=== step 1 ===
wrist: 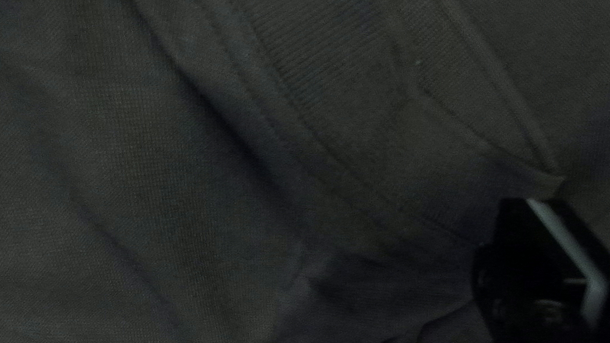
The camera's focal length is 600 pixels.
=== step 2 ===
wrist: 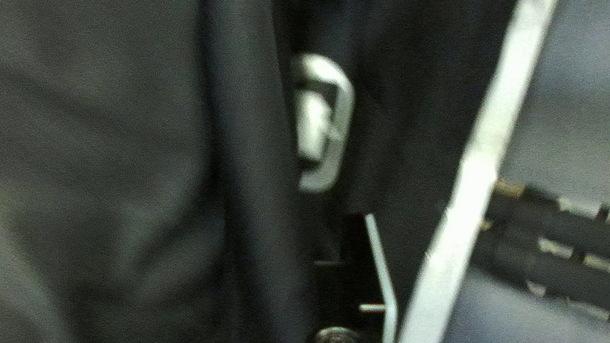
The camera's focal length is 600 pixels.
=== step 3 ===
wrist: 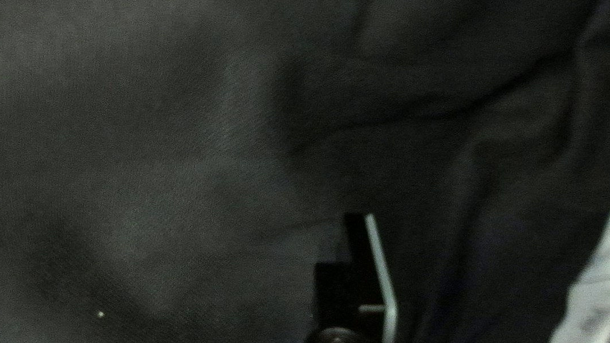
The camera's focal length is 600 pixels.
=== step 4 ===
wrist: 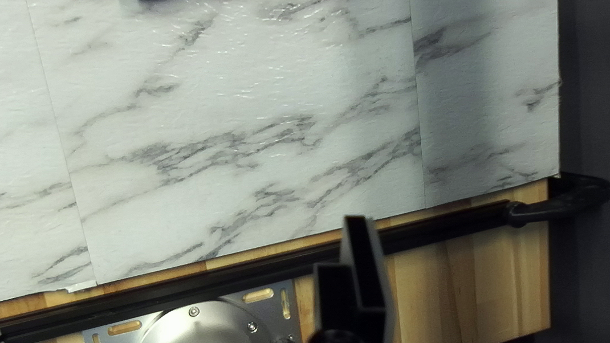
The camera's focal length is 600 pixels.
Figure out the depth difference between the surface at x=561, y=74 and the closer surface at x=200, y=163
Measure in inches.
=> 6.2 inches.
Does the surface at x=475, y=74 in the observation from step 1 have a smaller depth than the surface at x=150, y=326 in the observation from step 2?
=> Yes.
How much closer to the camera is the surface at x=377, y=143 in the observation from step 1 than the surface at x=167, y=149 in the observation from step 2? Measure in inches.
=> 1.3 inches.
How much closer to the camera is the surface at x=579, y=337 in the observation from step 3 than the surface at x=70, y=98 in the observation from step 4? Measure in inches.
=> 7.1 inches.
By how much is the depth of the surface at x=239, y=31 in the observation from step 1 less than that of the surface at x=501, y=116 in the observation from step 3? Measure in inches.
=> 2.5 inches.
